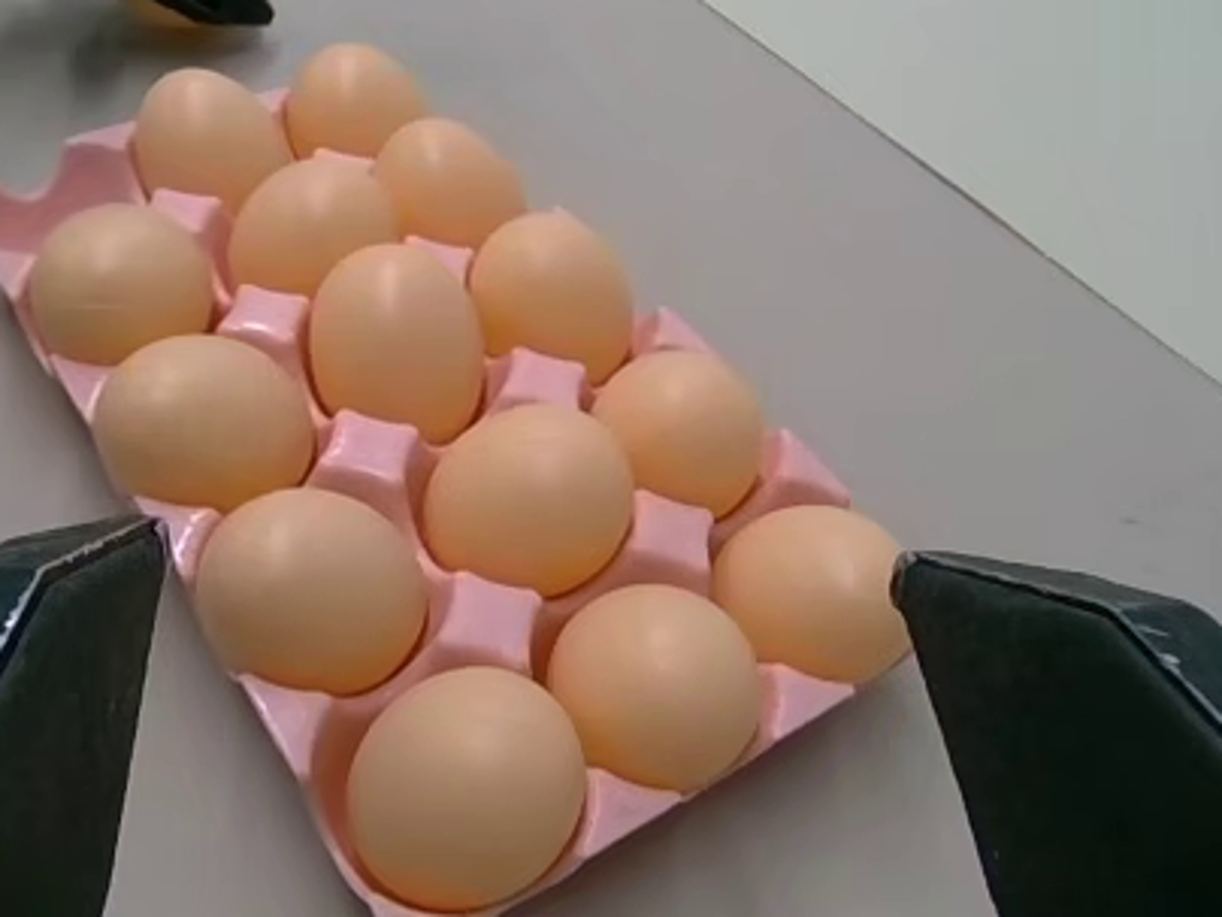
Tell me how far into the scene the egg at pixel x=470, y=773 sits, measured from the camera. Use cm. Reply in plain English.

From where the picture was taken, the egg at pixel x=470, y=773 is about 19.8 cm away.

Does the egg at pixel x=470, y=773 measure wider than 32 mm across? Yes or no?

Yes.

